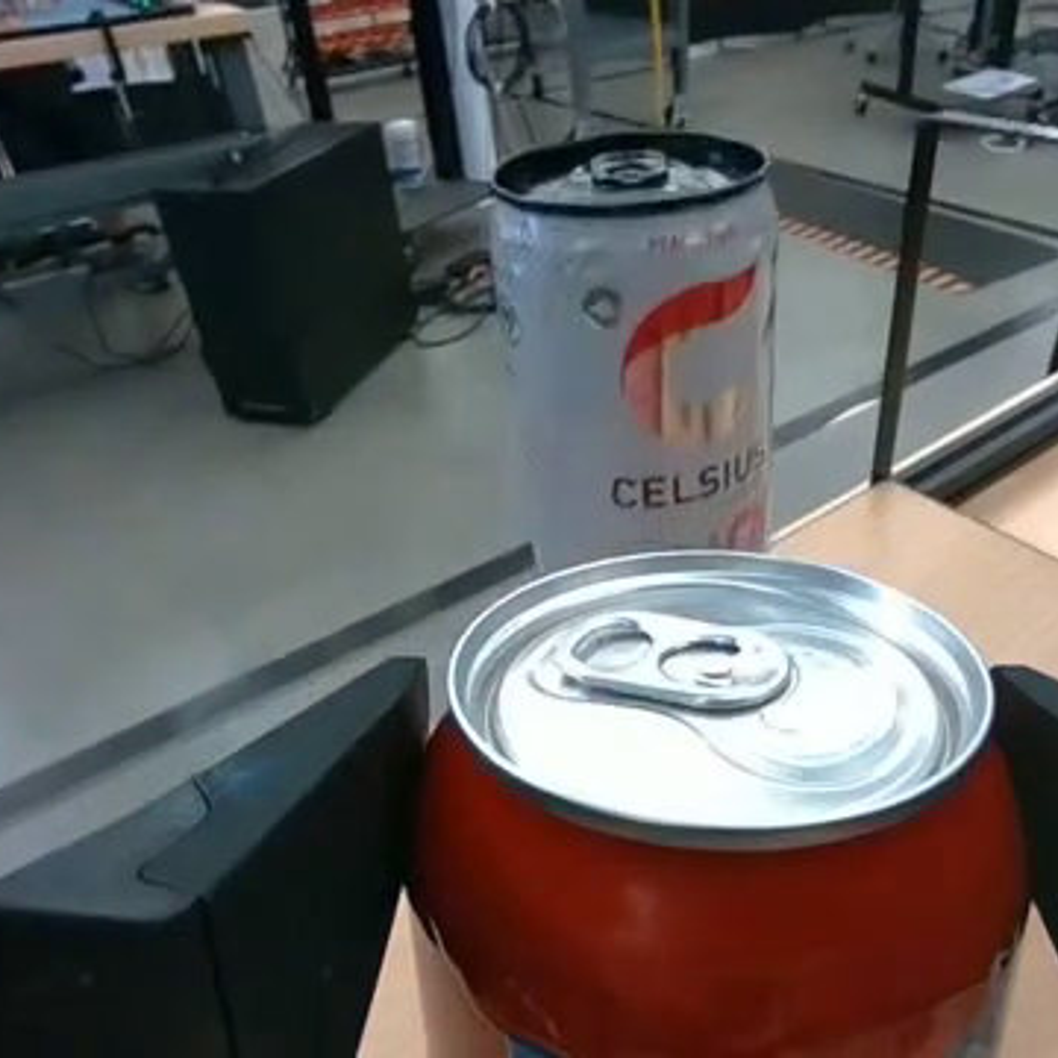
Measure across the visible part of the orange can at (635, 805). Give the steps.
True size ≈ 5.4 cm
Edge pixels: (421, 805), (1012, 805)
Size in the image = 1012 - 421 = 591 px
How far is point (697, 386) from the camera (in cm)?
18.2
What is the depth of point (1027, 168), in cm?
348.2
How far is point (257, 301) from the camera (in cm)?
206.1
